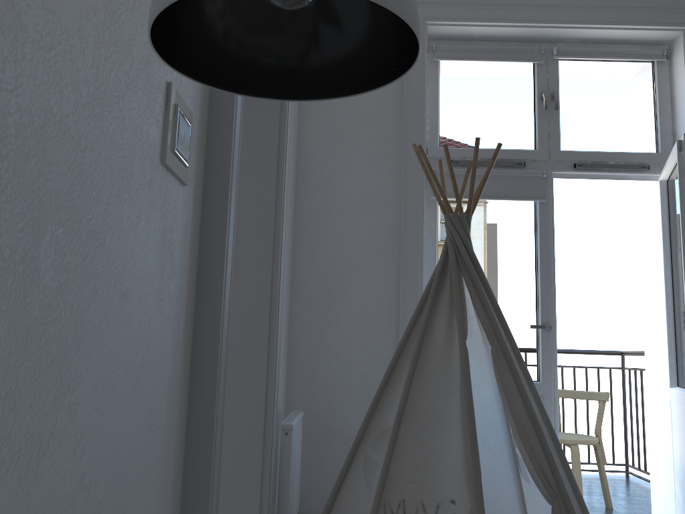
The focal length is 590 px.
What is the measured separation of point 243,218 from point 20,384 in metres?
1.48

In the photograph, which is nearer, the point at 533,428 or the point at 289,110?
the point at 533,428

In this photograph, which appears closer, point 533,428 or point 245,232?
point 533,428

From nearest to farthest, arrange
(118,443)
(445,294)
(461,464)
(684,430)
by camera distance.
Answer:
(118,443) → (461,464) → (445,294) → (684,430)

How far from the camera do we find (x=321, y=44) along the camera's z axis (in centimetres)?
53

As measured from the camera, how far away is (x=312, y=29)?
0.53m

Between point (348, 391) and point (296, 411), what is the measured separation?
13.6 inches

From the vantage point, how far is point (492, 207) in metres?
2.95

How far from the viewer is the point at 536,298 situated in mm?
2883

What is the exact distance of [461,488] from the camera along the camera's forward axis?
1.73 m

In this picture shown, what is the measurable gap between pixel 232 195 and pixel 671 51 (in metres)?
2.81

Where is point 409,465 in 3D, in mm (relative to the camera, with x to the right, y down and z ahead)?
(203, 621, 1811)

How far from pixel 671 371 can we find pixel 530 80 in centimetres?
158

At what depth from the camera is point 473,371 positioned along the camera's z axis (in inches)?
85.8

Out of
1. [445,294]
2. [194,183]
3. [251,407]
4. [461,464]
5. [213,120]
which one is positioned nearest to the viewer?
[194,183]

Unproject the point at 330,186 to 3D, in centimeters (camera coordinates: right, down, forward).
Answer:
(-6, -36, 284)

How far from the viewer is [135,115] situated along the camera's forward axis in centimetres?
78

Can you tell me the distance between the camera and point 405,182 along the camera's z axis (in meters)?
2.80

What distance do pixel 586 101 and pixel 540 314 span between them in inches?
44.3

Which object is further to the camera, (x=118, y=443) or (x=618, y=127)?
(x=618, y=127)

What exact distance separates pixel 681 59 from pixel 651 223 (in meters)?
0.83

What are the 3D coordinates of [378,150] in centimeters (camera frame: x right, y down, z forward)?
(17, -54, 287)

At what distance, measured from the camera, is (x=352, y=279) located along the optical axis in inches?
109
